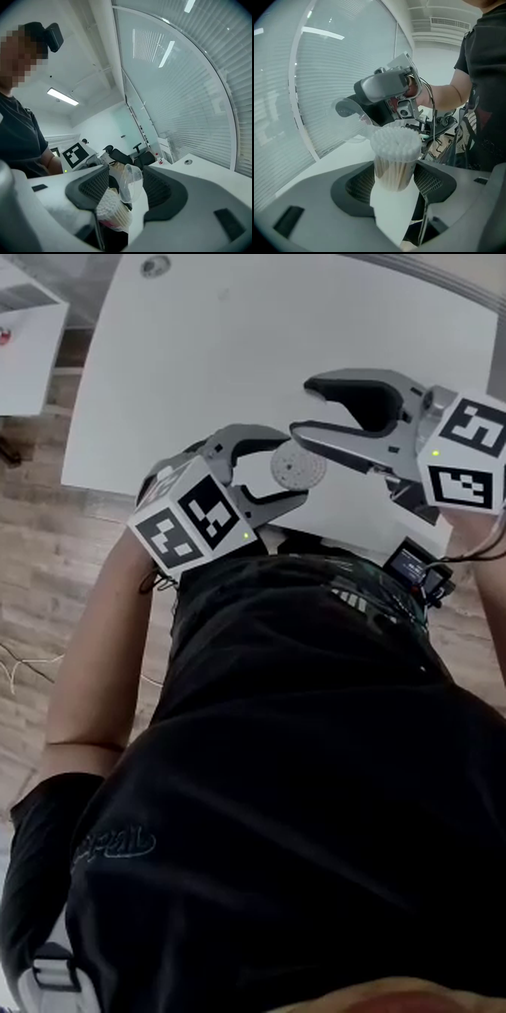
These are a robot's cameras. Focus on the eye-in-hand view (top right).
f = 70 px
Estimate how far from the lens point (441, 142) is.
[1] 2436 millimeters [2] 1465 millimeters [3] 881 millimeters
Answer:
[2] 1465 millimeters
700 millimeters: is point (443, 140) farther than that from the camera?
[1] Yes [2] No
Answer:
[1] Yes
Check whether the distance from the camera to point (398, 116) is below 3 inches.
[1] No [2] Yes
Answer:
[1] No
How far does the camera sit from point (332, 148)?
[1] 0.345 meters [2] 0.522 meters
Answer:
[2] 0.522 meters
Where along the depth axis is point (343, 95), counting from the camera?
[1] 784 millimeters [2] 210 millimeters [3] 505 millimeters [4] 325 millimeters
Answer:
[3] 505 millimeters
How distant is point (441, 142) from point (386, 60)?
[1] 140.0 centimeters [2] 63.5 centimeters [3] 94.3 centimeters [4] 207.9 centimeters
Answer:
[4] 207.9 centimeters
